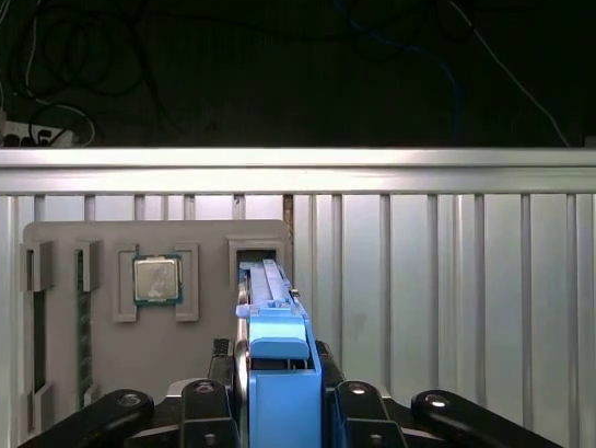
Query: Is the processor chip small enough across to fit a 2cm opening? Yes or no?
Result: No.
